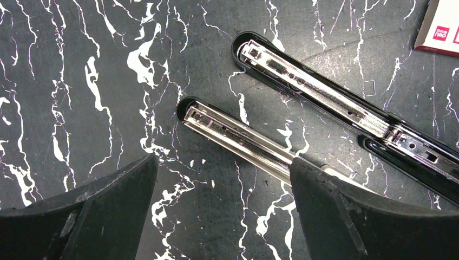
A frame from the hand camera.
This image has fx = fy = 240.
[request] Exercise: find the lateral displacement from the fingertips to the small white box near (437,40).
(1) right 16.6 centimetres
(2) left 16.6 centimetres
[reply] (1) right 16.6 centimetres
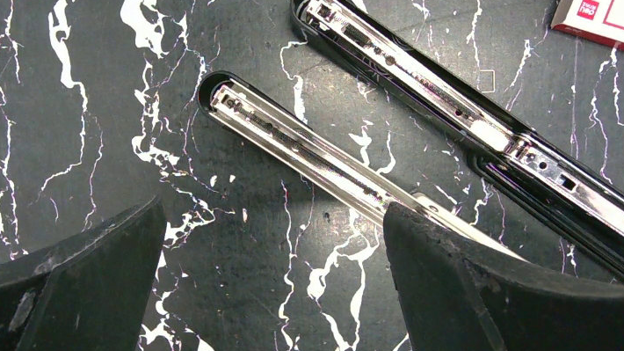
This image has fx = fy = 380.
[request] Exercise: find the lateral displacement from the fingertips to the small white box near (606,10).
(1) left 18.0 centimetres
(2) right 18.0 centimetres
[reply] (2) right 18.0 centimetres
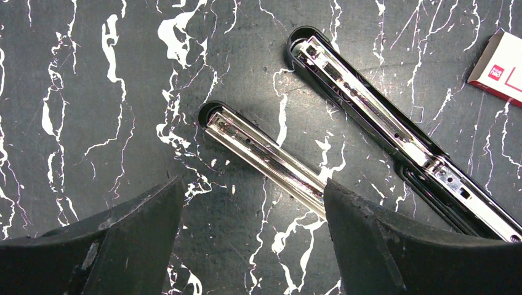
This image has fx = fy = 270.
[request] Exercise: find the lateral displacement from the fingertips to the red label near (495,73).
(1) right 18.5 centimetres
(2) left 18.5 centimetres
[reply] (1) right 18.5 centimetres
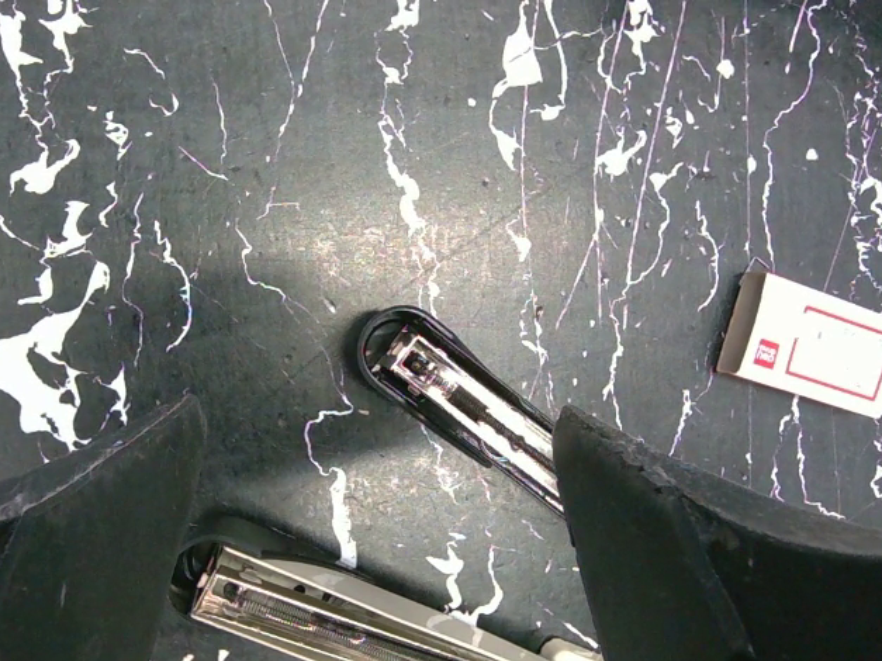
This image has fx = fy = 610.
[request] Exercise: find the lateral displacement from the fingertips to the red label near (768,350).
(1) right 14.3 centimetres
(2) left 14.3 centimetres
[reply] (1) right 14.3 centimetres
